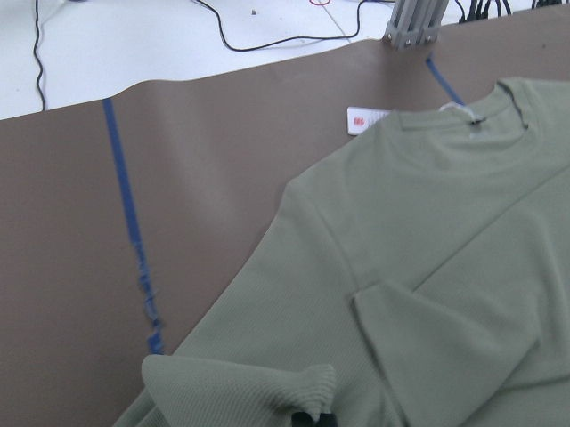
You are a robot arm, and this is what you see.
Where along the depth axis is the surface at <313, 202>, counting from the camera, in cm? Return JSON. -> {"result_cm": 41.1}
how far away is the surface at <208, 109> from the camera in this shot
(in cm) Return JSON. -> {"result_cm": 47.6}
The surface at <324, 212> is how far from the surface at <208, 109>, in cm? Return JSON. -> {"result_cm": 18.6}
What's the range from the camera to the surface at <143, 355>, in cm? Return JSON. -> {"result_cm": 32.7}
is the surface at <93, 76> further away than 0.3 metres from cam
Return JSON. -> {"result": true}
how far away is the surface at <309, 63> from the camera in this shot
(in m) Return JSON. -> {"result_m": 0.530}
